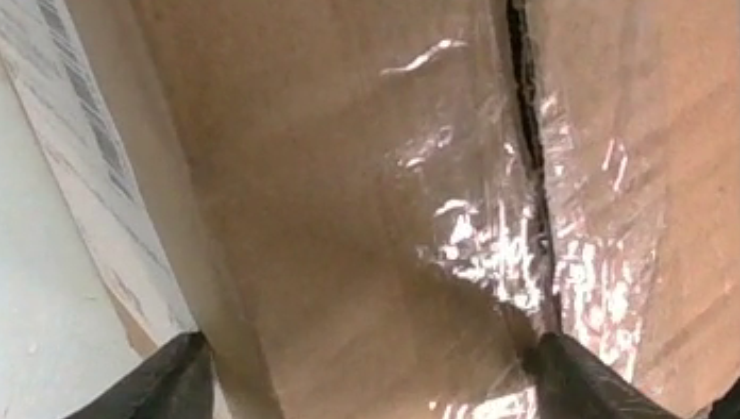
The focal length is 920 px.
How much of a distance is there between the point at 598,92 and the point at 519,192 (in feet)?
0.064

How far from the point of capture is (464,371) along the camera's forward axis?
0.135 m

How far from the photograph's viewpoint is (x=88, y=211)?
0.617ft

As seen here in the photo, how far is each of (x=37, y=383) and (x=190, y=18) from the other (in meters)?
0.152

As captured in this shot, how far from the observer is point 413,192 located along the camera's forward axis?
0.119 meters

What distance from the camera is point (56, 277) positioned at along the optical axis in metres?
0.218

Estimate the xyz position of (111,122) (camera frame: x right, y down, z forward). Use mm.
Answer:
(-34, -11, 122)

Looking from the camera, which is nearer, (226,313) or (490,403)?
(226,313)

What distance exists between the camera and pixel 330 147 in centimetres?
11.0

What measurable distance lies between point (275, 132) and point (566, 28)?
1.80 inches

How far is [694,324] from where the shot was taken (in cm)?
16.9

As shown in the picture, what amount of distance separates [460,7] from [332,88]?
0.020m

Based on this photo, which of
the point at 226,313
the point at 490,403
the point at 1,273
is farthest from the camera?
the point at 1,273

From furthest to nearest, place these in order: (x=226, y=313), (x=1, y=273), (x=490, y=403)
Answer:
(x=1, y=273), (x=490, y=403), (x=226, y=313)

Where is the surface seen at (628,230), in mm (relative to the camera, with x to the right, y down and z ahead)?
(42, 4, 148)

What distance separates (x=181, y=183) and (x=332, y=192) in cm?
1.8

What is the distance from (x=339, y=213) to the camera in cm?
11.4

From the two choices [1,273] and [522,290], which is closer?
[522,290]

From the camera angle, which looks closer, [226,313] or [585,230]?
[226,313]

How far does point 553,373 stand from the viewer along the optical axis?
0.428 feet

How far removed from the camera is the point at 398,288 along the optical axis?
0.123m

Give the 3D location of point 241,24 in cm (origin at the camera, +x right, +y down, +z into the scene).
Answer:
(-1.4, -2.0, 9.9)

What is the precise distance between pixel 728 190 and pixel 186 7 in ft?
0.349
